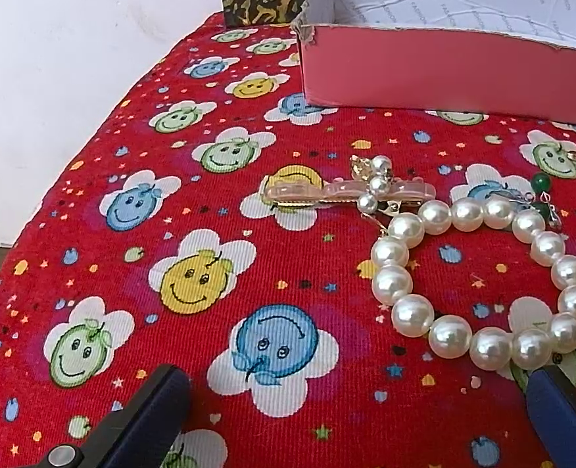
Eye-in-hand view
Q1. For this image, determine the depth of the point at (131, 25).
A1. The camera is 436 millimetres from the point at (131, 25).

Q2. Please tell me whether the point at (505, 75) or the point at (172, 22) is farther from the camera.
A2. The point at (172, 22), it's more distant.

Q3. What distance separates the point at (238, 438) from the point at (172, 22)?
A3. Best guess: 464 millimetres.

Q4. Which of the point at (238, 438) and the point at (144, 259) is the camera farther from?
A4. The more distant is the point at (144, 259).

